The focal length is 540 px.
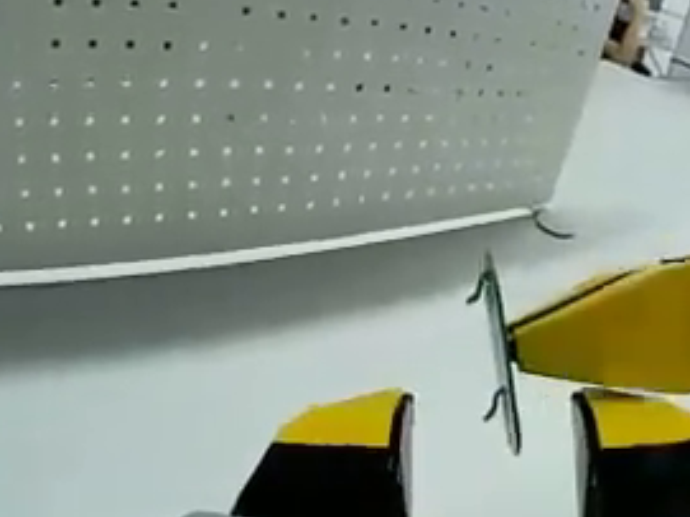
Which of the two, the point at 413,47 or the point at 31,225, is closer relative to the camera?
the point at 31,225

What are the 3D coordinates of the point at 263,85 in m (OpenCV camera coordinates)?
(-0.061, -0.118, 0.367)

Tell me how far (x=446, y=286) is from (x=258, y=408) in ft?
0.70

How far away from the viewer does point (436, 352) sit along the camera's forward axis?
1.324 ft

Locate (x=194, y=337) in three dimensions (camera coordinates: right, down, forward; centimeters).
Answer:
(-10.8, 5.9, 37.3)

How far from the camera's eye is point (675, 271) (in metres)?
0.09

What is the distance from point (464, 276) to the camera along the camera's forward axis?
49.0 cm

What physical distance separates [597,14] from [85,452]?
58.6 cm

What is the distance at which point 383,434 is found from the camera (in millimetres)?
105

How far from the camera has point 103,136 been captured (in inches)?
13.20

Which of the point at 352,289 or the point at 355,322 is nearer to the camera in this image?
the point at 355,322

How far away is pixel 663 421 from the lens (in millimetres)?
84

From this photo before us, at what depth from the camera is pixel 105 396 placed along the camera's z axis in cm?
31.4

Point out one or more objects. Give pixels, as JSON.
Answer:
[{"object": "white table", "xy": [49, 401]}, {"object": "thin metal hook", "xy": [497, 352]}]

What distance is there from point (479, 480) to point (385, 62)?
0.31m

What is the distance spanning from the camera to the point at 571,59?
1.612ft

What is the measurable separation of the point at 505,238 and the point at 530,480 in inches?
11.91

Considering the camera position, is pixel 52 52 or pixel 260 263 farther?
pixel 260 263
